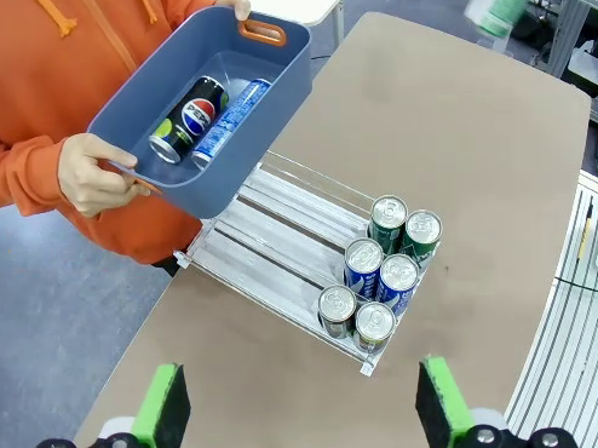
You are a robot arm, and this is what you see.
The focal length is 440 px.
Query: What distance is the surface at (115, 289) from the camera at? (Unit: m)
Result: 1.721 m
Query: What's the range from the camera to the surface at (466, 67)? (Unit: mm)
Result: 895 mm
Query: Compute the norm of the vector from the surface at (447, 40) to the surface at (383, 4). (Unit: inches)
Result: 66.6 in
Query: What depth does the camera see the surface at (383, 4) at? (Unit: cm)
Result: 237.2 cm
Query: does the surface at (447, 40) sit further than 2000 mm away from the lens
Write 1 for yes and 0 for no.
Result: 0
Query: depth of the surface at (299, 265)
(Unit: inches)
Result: 28.4 in
